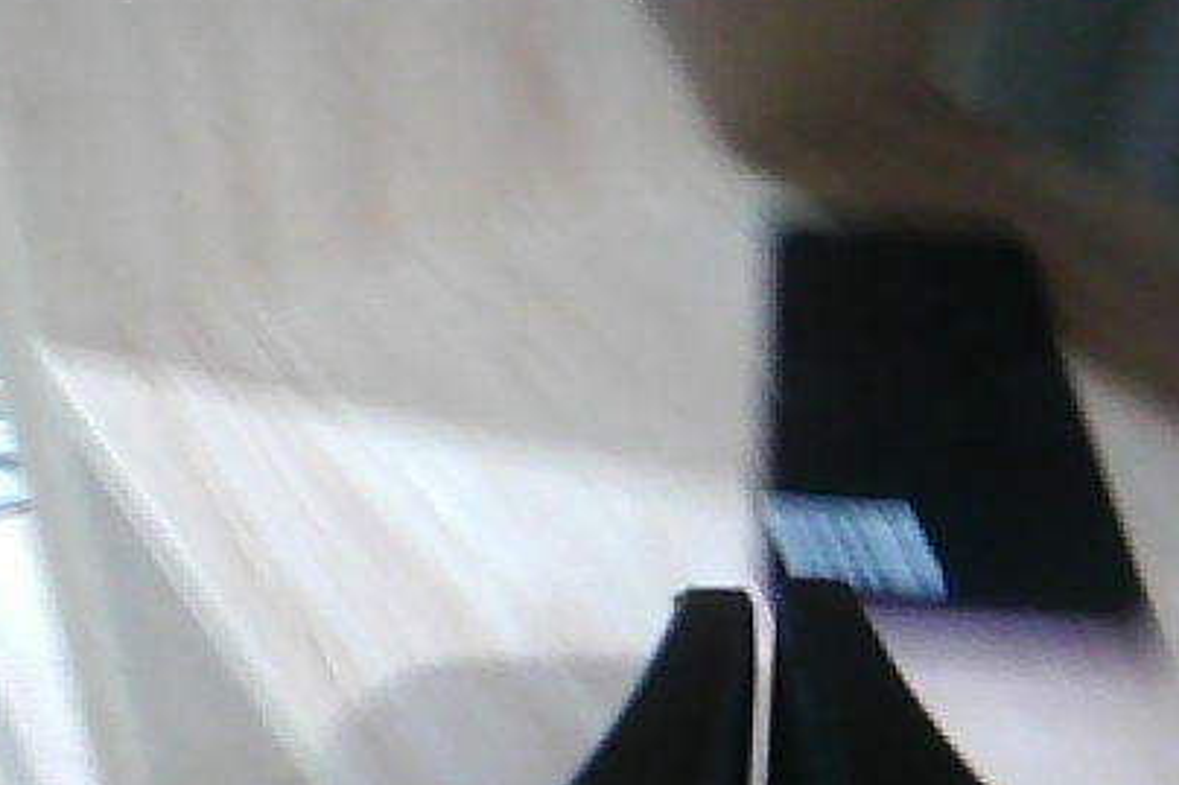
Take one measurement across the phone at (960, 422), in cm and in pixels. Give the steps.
Real span ≈ 7.3 cm
Edges: (769, 413), (1086, 429)
Span in the image = √((1086 - 769)² + (429 - 413)²) = 317 px
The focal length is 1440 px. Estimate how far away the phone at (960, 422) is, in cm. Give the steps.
Distance = focal length × real span / span in the image = 1440 × 7.3 / 317 = 33.2 cm
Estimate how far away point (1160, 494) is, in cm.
31.9
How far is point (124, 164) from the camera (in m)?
0.326
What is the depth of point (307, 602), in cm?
27.2
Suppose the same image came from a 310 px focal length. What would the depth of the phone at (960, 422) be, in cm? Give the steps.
Distance = focal length × real span / span in the image = 310 × 7.3 / 317 = 7.1 cm
